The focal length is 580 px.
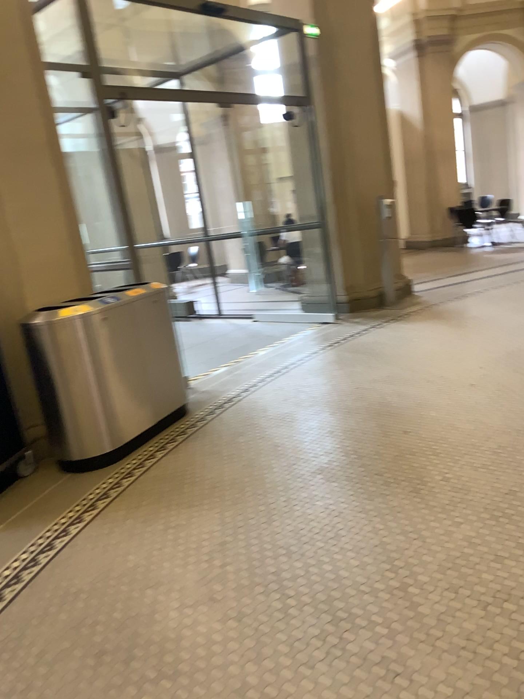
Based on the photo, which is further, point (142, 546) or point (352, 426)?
point (352, 426)

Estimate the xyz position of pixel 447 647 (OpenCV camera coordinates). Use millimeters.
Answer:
(582, 944, 1826)

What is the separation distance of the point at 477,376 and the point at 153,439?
7.62 feet

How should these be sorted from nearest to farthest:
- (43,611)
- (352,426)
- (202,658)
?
1. (202,658)
2. (43,611)
3. (352,426)

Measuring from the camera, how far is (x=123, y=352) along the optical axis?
3.84 m

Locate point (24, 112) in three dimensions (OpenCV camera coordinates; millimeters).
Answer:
(-1594, -1573, 3873)

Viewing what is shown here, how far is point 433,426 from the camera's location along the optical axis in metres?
3.47

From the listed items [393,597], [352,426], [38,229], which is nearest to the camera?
[393,597]

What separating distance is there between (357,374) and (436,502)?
2080mm

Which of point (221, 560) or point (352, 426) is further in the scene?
point (352, 426)

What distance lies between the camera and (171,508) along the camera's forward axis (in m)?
2.99

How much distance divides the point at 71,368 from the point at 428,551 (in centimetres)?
224

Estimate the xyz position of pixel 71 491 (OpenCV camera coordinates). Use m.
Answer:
(-1.12, 0.84, 3.37)

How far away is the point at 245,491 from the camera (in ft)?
9.96

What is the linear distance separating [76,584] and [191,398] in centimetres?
233

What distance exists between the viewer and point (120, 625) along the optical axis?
2.16 meters

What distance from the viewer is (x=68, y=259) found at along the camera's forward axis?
4.21 meters

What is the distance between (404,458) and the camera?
312 centimetres

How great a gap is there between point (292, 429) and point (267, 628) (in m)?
1.82

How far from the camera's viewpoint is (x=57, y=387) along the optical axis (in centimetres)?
350

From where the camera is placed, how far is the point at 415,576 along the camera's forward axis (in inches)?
85.7

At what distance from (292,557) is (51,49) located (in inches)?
155

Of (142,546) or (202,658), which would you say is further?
(142,546)
